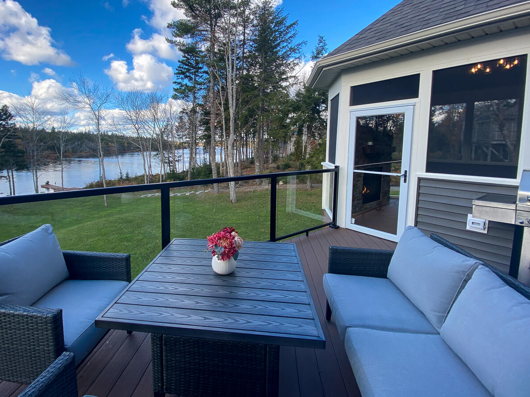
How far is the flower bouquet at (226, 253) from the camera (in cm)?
161.6
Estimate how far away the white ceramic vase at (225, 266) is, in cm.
162.7
